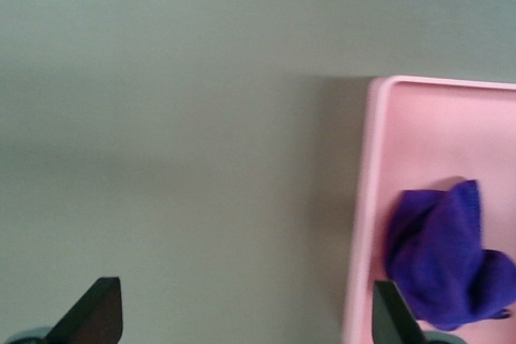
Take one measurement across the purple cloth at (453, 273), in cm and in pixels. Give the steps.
Physical span ≈ 12.9 cm
Edges: (413, 191), (477, 320)
Apparent span = √((477 - 413)² + (320 - 191)²) = 144 px
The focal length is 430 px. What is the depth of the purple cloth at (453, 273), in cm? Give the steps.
Distance = focal length · physical span / apparent span = 430 · 12.9 / 144 = 38.5 cm
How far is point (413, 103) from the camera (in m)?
0.421
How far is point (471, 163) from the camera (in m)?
0.432
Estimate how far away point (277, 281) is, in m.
0.470
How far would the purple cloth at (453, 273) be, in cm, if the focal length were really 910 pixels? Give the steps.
Distance = focal length · physical span / apparent span = 910 · 12.9 / 144 = 81.5 cm
